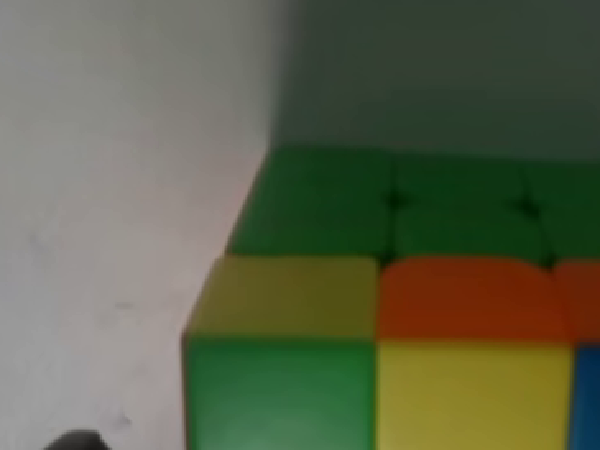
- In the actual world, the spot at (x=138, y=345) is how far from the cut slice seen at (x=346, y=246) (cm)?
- No cut slice in view, so I can't say.
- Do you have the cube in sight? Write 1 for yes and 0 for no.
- 1
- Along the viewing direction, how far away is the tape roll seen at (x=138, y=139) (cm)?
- I can't find the tape roll in this picture.
